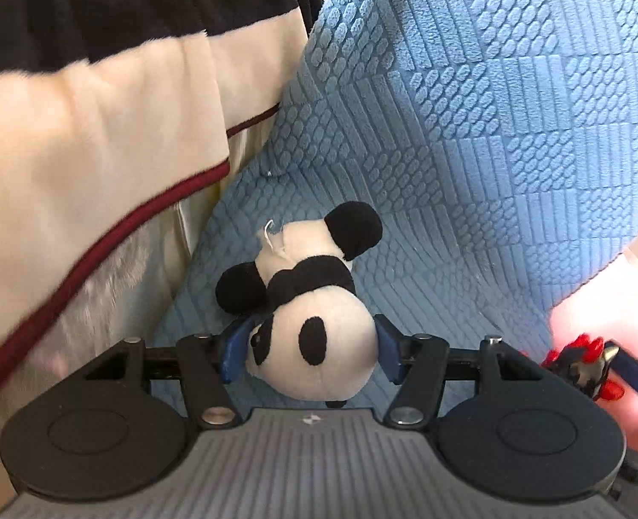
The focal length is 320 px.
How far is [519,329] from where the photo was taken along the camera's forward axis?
28.2 centimetres

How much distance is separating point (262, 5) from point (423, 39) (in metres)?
0.11

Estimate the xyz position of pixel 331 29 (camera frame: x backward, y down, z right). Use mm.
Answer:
(-173, -152, 9)

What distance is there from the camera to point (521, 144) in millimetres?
208

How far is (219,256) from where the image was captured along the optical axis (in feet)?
0.71

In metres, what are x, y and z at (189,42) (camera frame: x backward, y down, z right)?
(-0.117, -0.102, -0.061)

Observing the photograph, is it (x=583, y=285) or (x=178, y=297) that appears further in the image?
(x=583, y=285)

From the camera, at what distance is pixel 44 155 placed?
0.07m

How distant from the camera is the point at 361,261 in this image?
0.844ft

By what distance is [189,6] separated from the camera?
0.358 feet

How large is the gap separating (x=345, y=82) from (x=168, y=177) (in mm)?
142

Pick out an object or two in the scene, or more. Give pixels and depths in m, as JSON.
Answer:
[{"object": "blue textured bed cover", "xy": [463, 149], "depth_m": 0.230}, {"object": "cream blanket", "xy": [79, 170], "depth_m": 0.086}, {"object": "small plush panda", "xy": [314, 315], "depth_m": 0.127}]

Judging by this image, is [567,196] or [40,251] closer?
[40,251]

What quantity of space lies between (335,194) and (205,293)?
0.14 meters

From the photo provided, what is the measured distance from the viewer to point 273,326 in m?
0.13

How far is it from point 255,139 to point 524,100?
0.734 feet

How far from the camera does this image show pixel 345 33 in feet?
0.56

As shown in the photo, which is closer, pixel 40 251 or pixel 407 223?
pixel 40 251
